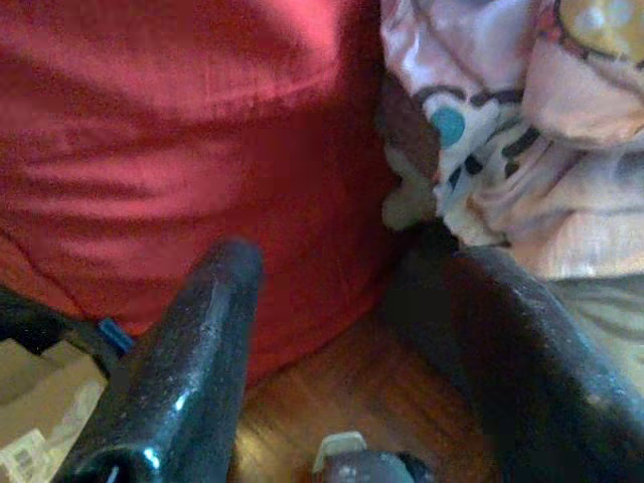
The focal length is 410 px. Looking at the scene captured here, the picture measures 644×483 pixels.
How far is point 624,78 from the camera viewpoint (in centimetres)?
20.8

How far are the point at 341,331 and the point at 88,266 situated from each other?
0.401 metres

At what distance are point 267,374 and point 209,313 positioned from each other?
52.7cm

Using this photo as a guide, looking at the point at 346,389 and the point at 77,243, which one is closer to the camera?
the point at 77,243

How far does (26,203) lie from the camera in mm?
205

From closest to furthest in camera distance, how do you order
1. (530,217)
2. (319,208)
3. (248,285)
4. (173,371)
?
1. (173,371)
2. (248,285)
3. (530,217)
4. (319,208)

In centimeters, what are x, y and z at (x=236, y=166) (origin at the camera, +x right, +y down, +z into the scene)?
(-5.7, -5.0, 26.9)

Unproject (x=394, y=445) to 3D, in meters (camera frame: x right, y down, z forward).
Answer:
(0.099, 0.279, 0.551)

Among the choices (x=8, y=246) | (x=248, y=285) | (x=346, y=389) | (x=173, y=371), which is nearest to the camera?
(x=173, y=371)

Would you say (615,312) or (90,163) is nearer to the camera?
(90,163)

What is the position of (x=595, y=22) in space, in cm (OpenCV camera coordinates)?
(15.0, -12.0, 21.8)

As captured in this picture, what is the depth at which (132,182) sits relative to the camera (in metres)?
0.228

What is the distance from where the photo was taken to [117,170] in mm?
216

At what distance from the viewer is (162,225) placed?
26.8 cm

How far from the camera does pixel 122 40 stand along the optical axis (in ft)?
0.546

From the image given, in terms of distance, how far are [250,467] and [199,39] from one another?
0.520m

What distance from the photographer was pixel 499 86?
255 millimetres

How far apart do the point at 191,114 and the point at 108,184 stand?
2.37 inches

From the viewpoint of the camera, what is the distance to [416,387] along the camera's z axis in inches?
23.33

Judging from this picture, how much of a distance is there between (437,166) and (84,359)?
1.269ft

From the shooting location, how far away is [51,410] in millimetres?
404

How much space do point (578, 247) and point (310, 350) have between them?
1.308ft

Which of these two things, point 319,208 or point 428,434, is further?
point 428,434
